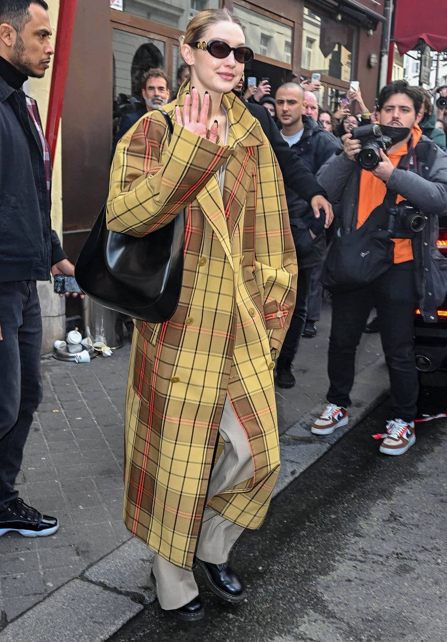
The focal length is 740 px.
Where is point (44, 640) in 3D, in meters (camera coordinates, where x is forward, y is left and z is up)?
(2.59, 0.63, -1.12)

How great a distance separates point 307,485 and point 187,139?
97.9 inches

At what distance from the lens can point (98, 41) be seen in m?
6.56

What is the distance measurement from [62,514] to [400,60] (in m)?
17.2

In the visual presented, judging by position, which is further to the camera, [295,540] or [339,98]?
[339,98]

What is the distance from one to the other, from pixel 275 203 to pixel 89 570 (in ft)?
5.50

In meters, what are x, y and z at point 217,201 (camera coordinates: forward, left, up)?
(2.44, 0.02, 0.40)

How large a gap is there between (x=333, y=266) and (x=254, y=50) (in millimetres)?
6467

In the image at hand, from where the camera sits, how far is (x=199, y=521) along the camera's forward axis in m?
2.55

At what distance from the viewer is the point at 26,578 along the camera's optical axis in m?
2.97

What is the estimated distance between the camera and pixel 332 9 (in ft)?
40.8

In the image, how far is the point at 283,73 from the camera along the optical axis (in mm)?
11062

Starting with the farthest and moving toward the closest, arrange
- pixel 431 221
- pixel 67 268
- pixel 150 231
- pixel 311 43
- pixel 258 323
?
pixel 311 43, pixel 431 221, pixel 67 268, pixel 258 323, pixel 150 231

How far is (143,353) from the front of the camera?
8.63ft

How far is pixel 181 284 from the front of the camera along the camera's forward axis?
7.98 feet

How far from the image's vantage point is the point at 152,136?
2.39 metres

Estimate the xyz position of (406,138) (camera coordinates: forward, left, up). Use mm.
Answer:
(4348, -1081, 1079)

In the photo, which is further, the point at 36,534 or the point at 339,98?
the point at 339,98

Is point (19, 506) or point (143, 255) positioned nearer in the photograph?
point (143, 255)

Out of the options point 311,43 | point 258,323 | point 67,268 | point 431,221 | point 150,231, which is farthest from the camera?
point 311,43

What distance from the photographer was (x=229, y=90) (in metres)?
2.49

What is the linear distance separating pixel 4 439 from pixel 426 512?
211 cm

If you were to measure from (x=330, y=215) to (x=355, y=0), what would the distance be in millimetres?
10787
